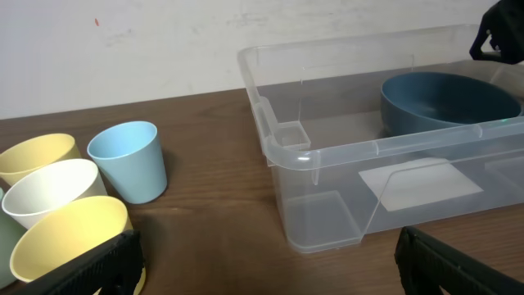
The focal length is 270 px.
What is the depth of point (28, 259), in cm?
19.6
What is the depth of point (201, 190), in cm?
35.1
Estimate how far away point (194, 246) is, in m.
0.283
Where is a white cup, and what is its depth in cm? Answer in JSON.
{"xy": [66, 181], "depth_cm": 28.3}
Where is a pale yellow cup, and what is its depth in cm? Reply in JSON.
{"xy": [47, 148], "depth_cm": 32.1}
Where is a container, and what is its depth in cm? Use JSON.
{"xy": [364, 183], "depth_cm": 21.0}
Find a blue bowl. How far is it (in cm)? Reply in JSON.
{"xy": [431, 101], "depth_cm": 42.5}
